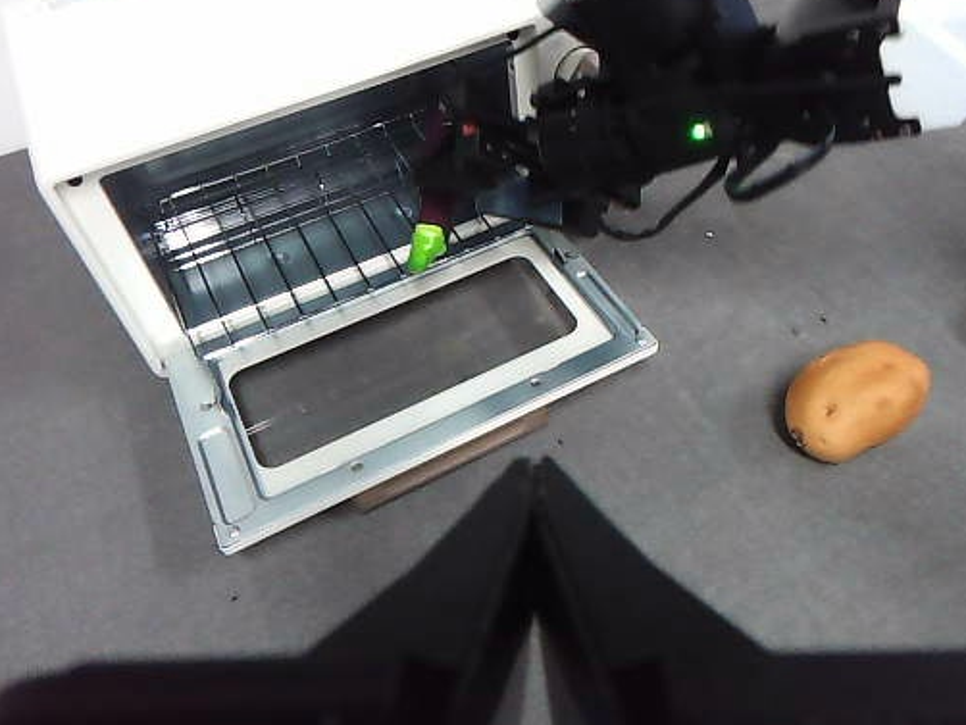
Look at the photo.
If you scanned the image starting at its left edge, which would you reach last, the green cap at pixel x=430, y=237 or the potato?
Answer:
the potato
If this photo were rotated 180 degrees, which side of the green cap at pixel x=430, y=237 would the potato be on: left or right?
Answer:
left
